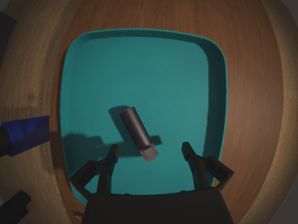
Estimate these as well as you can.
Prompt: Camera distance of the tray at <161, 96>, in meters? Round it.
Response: I'd say 0.16 meters.

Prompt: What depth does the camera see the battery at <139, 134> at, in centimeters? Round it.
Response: It's 14 centimeters away.

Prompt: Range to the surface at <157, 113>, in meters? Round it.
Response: Looks like 0.16 meters.

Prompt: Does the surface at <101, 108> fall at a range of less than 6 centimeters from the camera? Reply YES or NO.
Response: NO

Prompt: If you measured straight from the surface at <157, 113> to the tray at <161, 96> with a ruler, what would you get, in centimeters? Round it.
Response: About 2 centimeters apart.

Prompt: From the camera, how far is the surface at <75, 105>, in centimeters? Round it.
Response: It's about 16 centimeters away.

